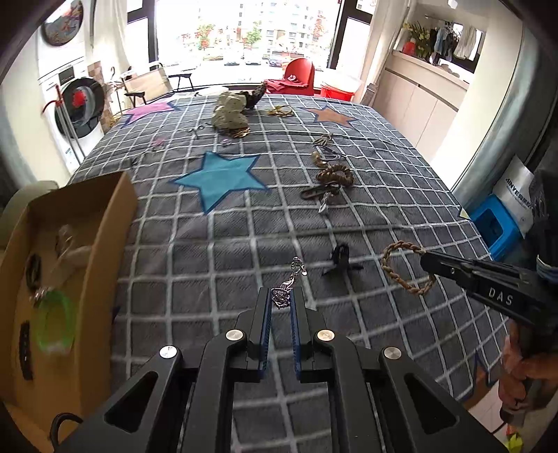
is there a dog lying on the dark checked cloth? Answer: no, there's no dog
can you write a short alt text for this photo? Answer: a dark cloth with a light grid pattern, scattered with small objects and a blue star, in a bright room with a washing machine at the back.
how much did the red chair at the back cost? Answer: can't tell from a photo
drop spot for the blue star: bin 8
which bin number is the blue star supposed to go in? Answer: bin 8
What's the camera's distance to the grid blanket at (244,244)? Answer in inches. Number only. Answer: 8.5
